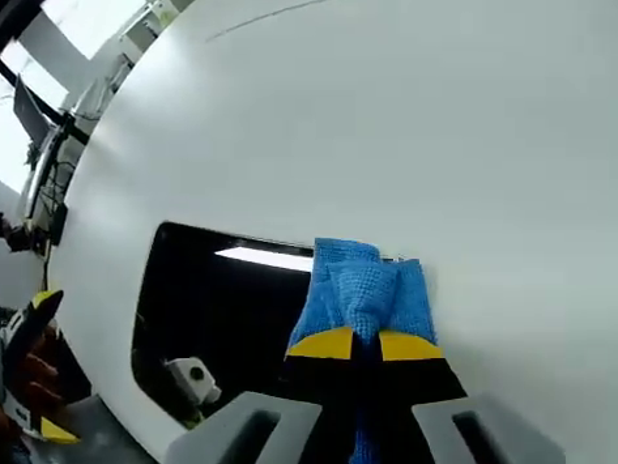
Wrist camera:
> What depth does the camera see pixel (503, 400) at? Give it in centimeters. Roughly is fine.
I'd say 9 centimeters.
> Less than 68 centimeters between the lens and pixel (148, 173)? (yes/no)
yes
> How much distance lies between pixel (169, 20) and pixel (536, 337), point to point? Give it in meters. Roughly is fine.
Just about 4.35 meters.
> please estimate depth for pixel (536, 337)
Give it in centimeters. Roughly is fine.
It's about 10 centimeters away.
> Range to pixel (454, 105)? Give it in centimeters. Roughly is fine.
Approximately 15 centimeters.
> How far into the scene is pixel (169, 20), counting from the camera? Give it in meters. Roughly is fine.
Looks like 2.58 meters.
